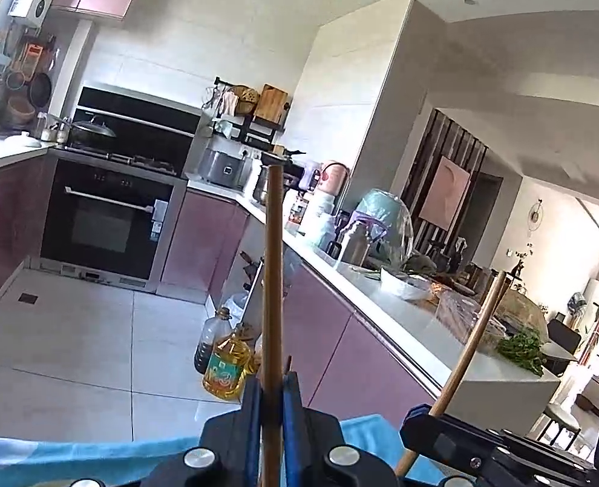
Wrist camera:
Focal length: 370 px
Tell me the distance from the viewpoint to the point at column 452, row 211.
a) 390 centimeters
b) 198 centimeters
a)
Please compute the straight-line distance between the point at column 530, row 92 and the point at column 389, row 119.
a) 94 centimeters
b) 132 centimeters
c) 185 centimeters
b)
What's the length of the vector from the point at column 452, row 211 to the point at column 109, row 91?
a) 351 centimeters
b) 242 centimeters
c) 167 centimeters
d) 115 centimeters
a)
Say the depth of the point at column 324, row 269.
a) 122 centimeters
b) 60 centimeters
a)
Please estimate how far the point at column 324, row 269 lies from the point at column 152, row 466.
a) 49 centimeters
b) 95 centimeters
b)
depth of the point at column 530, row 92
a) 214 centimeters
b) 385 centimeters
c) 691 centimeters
a)
